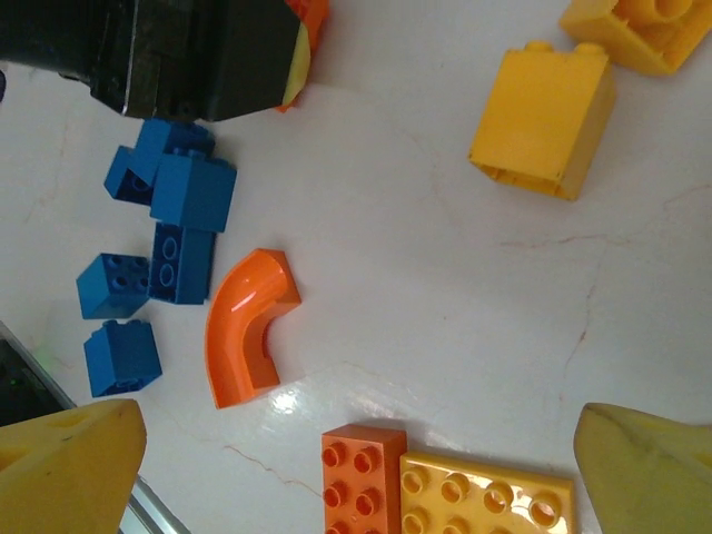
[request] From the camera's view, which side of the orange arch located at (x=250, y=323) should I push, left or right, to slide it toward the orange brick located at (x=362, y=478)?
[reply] left
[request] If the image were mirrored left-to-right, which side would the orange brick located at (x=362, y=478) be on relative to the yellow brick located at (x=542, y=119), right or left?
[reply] right
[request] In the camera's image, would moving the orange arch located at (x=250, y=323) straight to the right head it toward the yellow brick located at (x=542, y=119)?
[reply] yes
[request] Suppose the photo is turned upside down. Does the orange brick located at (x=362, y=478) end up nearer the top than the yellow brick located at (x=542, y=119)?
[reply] yes
